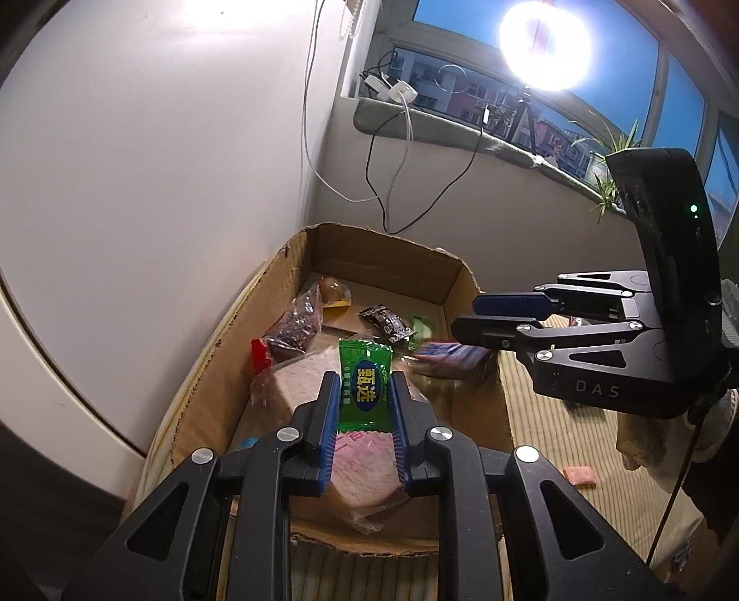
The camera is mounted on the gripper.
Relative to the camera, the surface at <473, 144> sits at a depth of 20.1 inches.
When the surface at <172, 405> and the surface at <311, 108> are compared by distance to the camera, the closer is the surface at <172, 405>.
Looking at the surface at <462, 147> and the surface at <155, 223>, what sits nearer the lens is the surface at <155, 223>.
